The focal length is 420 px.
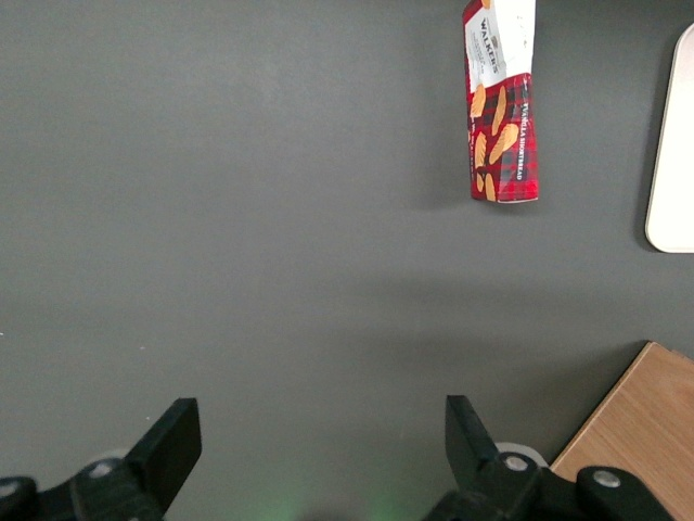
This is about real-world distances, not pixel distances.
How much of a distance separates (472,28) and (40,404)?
76.8cm

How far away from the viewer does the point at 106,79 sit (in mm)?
511

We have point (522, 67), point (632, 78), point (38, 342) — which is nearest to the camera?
point (522, 67)

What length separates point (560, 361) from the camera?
57.0cm

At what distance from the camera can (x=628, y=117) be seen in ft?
1.627

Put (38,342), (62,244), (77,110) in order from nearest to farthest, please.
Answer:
(77,110) < (62,244) < (38,342)

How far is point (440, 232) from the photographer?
0.537 metres

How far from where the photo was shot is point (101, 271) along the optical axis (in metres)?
0.569

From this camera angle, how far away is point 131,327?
58.6 cm

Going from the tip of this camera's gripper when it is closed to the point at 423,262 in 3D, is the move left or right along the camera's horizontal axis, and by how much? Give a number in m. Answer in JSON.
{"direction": "right", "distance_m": 0.107}

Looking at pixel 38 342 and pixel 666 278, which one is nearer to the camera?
pixel 666 278

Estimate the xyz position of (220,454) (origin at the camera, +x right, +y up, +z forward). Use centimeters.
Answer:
(-19.4, -28.2, 62.8)

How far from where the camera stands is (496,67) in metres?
0.417

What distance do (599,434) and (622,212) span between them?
0.958 feet

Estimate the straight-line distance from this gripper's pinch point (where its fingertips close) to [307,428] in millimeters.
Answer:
487

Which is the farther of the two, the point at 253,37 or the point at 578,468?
the point at 578,468

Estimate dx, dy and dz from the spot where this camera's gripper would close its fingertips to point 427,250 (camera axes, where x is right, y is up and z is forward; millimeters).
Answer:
(112, 73, 379)

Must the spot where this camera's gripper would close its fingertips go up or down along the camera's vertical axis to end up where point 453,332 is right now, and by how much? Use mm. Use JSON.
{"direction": "down", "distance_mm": 37}

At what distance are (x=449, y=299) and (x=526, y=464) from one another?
18.23 inches

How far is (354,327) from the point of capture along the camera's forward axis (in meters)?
0.572

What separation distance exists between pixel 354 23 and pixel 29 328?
600 millimetres

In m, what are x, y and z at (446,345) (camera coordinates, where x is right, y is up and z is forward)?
(0.131, -0.108, 0.572)

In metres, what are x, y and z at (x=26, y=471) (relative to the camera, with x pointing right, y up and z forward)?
(-0.501, -0.318, 0.650)

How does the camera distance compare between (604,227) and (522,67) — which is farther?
(604,227)

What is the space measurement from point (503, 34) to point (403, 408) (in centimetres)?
47.2

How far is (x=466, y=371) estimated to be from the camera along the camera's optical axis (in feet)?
1.902

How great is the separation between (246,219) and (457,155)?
27.7cm
